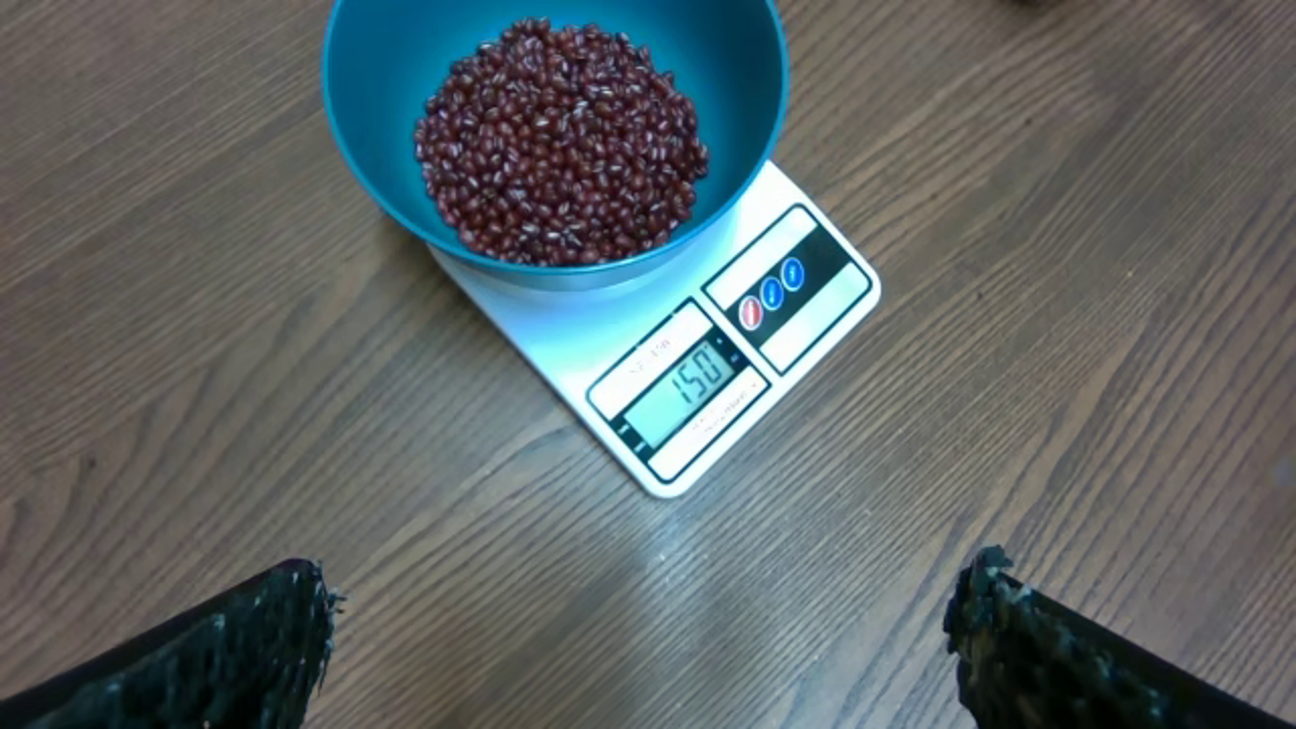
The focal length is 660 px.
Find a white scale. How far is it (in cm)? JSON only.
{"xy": [673, 353], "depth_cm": 29.7}
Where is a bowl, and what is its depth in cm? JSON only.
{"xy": [397, 39], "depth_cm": 26.5}
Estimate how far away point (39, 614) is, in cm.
27.1
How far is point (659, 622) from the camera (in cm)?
28.7
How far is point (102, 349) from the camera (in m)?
0.30
